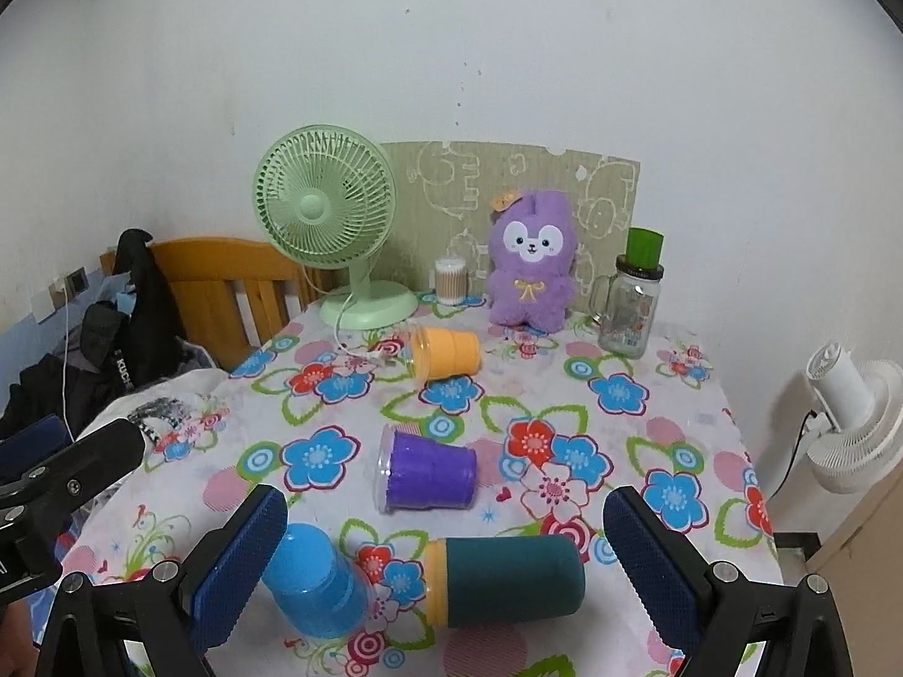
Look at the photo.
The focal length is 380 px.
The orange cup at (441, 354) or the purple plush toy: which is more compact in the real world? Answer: the orange cup
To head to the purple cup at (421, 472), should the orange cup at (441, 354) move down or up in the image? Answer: down
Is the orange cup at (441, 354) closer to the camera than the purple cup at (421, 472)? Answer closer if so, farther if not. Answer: farther
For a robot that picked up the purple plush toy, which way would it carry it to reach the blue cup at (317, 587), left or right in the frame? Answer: left
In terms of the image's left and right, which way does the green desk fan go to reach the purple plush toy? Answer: right
